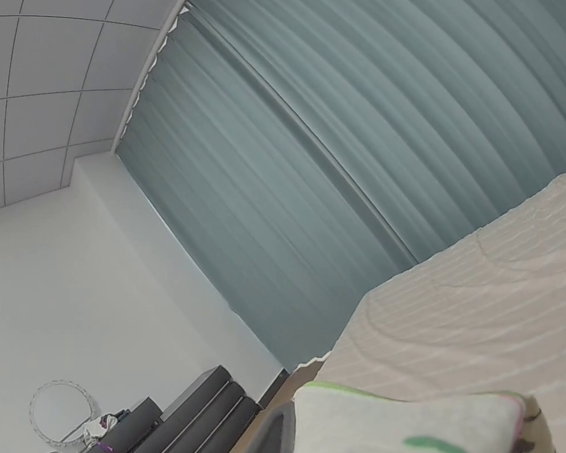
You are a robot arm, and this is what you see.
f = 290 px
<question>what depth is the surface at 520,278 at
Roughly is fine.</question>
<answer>28 inches</answer>
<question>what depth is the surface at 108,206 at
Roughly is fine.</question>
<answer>99 inches</answer>
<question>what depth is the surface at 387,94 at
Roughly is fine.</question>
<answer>61 inches</answer>
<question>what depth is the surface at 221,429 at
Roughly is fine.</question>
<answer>77 inches</answer>
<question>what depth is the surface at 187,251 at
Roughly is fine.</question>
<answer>109 inches</answer>
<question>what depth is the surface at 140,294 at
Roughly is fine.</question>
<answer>102 inches</answer>
